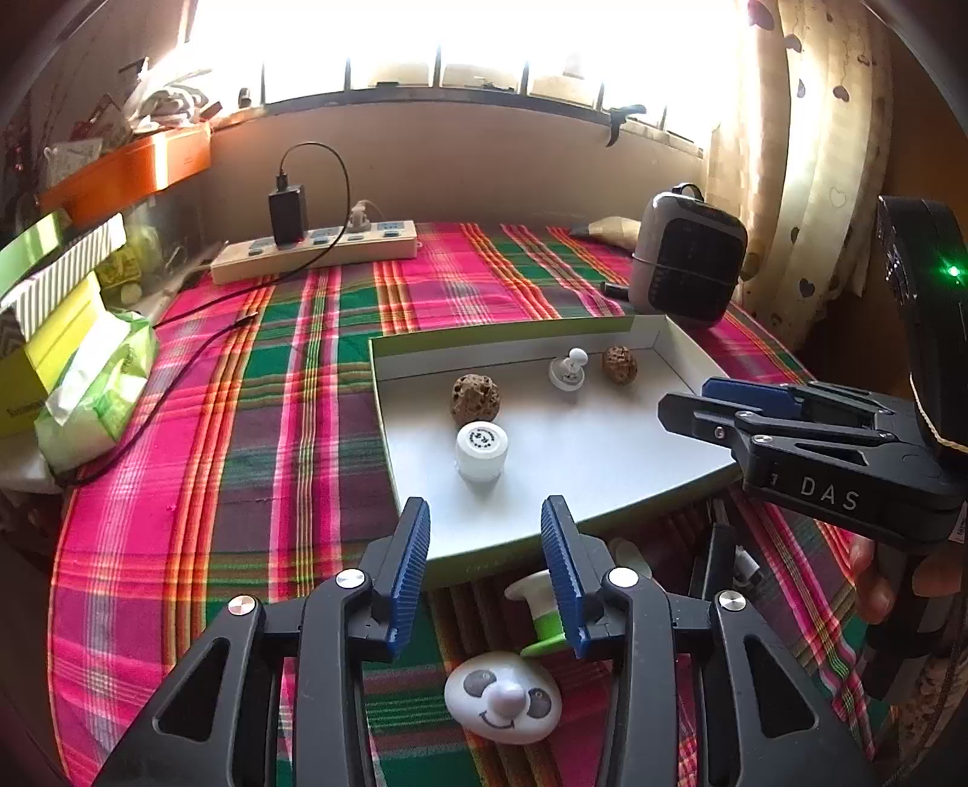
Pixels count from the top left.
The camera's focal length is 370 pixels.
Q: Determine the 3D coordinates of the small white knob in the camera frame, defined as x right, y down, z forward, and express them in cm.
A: [5.6, -2.7, 23.8]
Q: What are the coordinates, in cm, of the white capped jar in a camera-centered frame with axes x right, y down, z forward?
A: [-0.1, 1.9, 18.5]
